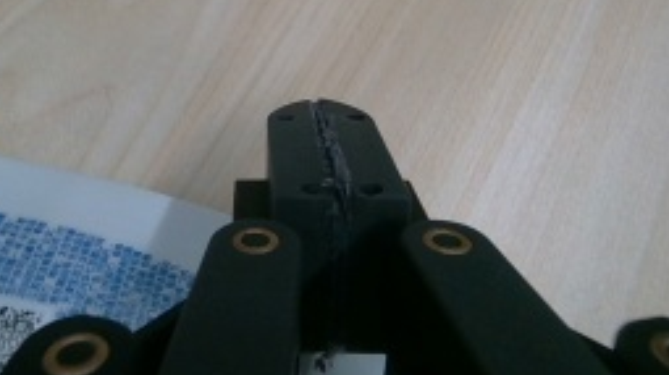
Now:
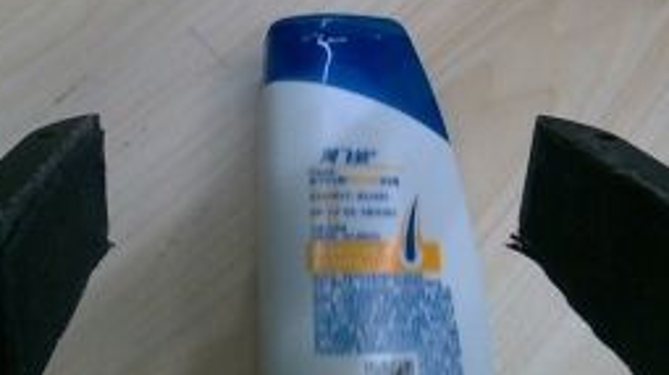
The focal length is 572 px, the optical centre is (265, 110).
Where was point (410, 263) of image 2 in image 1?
moved
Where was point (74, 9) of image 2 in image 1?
out of view
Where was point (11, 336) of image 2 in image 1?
on the gripper
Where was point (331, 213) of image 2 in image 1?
out of view
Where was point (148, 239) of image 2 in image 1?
out of view
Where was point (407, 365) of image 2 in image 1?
out of view
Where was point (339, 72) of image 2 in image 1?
out of view
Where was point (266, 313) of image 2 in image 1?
out of view
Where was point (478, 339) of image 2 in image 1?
out of view
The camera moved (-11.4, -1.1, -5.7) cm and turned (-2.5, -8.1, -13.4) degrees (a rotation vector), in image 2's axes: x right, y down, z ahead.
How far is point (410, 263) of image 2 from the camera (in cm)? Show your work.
In image 1: it moved, so can't triangulate
Estimated depth ≈ 14.1 cm
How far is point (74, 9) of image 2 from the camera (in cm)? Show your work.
In image 1: out of view, so can't triangulate
Estimated depth ≈ 19.4 cm
